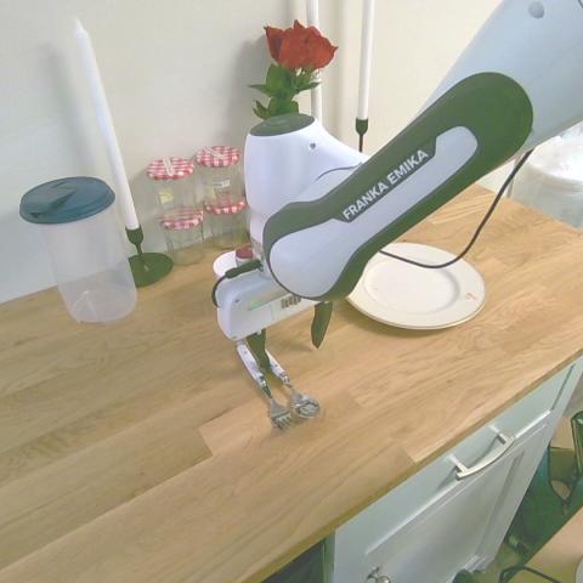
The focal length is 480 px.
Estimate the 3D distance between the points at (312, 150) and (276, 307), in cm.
21.4
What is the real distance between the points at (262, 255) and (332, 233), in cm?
17.7
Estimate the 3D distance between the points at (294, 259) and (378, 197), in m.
0.093
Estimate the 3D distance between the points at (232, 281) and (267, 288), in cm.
4.5
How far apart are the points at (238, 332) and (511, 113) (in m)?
0.394
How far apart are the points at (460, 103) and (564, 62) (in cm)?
6.5
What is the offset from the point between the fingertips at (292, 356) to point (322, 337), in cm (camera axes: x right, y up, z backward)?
4.5, 2.9, 0.1
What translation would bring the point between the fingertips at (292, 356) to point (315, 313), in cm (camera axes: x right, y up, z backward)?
3.4, 6.4, 2.6
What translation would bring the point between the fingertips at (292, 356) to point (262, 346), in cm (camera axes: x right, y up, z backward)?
-3.7, 2.2, 6.5
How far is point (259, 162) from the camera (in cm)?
48.1
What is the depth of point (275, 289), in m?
0.590
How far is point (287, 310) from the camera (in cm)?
61.9
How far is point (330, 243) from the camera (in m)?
0.393
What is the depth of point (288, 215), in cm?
40.9
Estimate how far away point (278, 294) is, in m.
0.599
